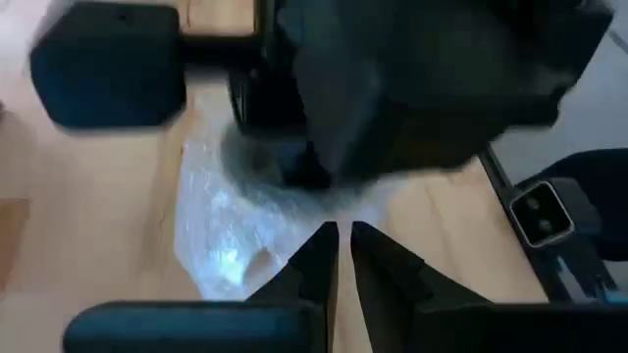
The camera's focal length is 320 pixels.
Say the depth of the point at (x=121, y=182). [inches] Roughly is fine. 11
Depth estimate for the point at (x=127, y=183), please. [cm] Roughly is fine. 27
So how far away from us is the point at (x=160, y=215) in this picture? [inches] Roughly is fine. 10
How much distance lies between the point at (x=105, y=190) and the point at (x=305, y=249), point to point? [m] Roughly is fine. 0.25
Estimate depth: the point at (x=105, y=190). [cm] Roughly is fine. 26
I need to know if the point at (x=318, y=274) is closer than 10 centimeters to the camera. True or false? true
